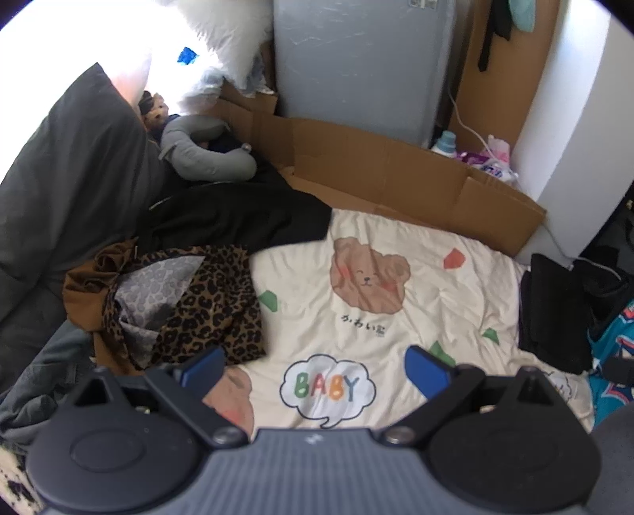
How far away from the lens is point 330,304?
24.37 inches

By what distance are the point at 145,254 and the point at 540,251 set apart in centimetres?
103.0

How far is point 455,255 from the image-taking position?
2.267 feet

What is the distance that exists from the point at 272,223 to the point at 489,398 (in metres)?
0.64

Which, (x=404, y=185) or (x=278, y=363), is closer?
(x=278, y=363)

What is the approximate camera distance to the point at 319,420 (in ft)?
1.60

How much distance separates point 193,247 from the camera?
59.4 cm

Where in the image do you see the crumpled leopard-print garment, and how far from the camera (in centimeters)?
(198, 301), 54.9 centimeters

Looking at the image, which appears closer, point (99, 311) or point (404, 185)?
point (99, 311)

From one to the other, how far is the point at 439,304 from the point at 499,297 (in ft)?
0.57

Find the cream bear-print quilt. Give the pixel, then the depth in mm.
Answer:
[396, 316], 602 mm

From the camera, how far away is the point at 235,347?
54.9cm

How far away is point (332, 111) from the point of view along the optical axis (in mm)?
723

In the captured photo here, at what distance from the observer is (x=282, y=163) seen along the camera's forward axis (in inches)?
34.24

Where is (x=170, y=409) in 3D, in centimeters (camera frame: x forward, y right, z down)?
(6.8, -4.1, 3.8)

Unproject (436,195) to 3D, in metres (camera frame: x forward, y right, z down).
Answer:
(0.727, 0.324, -0.211)

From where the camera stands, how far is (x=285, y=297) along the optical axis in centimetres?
62.6

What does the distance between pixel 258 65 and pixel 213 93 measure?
14.5cm
